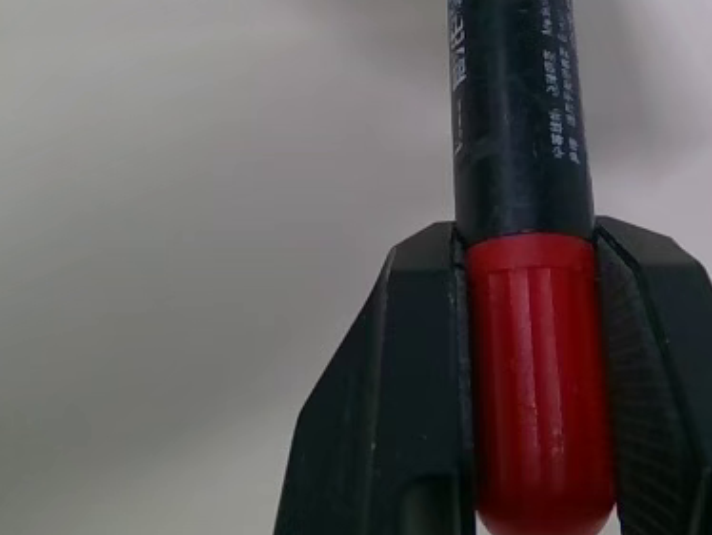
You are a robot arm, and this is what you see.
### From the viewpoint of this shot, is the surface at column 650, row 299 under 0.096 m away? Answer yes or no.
Yes

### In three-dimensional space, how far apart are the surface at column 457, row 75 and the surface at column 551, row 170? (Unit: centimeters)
Roughly 2.0 cm in a straight line.

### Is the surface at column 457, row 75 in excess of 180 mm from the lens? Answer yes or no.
No

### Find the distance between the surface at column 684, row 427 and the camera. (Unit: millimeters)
60 mm or so.

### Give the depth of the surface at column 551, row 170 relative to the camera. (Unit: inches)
3.4 in, roughly.

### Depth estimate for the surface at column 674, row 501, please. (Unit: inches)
The depth is 2.4 in.

